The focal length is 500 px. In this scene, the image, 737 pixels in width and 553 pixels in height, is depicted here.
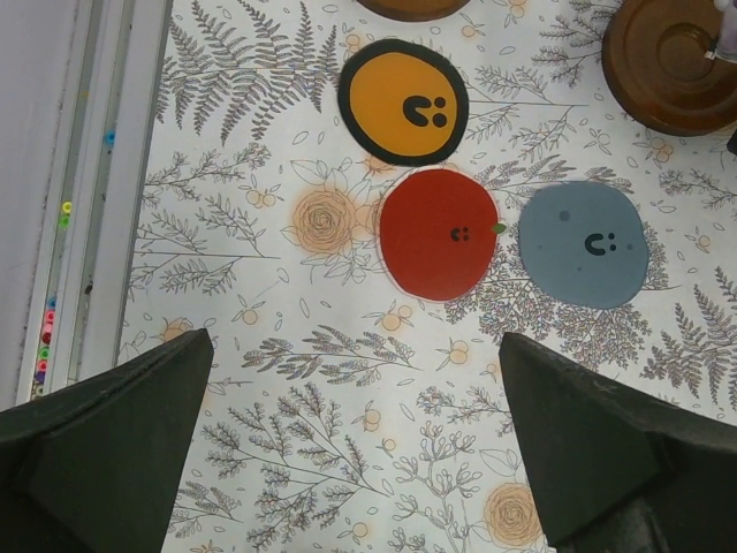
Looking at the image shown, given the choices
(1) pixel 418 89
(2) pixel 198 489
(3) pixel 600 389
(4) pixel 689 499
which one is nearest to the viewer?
(4) pixel 689 499

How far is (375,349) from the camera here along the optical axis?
31.4cm

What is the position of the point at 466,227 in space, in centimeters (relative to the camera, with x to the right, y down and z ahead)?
(6.4, -3.2, 32.3)

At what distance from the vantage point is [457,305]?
12.53 inches

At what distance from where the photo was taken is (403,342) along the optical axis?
1.032 feet

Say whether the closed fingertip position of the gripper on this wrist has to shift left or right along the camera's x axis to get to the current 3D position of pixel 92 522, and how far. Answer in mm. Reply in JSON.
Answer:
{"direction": "left", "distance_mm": 43}

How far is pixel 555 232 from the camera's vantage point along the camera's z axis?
0.33 metres

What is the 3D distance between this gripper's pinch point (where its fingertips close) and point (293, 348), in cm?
17.0

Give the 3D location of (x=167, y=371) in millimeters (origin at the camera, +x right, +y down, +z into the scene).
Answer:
(-47, 22, 115)

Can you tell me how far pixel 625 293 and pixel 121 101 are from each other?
36.3 cm

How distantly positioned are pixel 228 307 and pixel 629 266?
0.855 ft

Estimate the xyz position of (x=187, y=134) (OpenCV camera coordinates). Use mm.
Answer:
(-119, -93, 322)

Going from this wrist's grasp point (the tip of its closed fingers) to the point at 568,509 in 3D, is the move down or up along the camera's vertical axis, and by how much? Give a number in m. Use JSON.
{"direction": "down", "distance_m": 0.028}

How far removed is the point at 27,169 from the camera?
34.1 cm

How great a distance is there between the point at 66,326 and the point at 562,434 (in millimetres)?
338

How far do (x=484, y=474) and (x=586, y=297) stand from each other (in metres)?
0.13

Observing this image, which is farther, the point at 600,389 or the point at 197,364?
the point at 197,364

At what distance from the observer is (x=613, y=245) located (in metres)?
0.33

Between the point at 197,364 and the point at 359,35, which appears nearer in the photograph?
the point at 197,364

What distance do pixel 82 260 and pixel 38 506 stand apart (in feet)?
1.02

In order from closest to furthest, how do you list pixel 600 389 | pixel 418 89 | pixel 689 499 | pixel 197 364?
pixel 689 499 < pixel 600 389 < pixel 197 364 < pixel 418 89

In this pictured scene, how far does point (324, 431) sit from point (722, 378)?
260 mm

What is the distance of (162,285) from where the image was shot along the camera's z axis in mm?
312

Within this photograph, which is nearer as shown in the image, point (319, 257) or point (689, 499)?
point (689, 499)

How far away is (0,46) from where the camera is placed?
0.30m

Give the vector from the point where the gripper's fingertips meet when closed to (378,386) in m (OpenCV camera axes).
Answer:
(0.011, 0.049, 0.163)

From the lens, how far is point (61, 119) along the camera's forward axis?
0.36m
